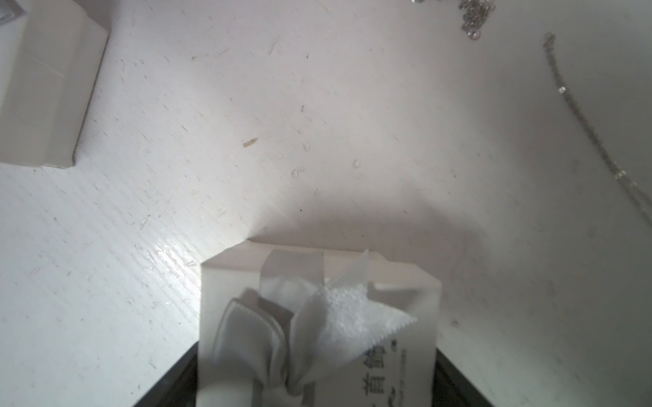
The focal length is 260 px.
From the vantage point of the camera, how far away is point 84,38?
0.397 feet

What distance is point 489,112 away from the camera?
138 millimetres

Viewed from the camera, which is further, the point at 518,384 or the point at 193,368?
the point at 518,384

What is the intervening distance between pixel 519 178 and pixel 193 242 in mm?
172

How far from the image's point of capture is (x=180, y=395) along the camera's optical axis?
2.81 inches

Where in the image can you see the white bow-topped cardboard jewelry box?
(317, 297)

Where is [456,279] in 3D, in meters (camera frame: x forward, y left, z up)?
(0.138, -0.067, -0.037)

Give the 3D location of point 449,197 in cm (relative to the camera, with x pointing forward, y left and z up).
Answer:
(13.7, -6.3, 0.3)

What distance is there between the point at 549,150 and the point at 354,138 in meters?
0.099

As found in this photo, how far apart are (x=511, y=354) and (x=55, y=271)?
0.245 meters

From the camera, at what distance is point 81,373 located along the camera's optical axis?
135 mm

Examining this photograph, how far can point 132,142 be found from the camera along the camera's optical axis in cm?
13.3

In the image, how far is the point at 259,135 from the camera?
0.135 meters

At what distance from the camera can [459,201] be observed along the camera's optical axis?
0.451 ft

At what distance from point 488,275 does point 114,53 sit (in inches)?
8.82

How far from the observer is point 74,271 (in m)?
0.134

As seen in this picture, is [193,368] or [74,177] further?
[74,177]

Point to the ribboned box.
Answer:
(317, 338)
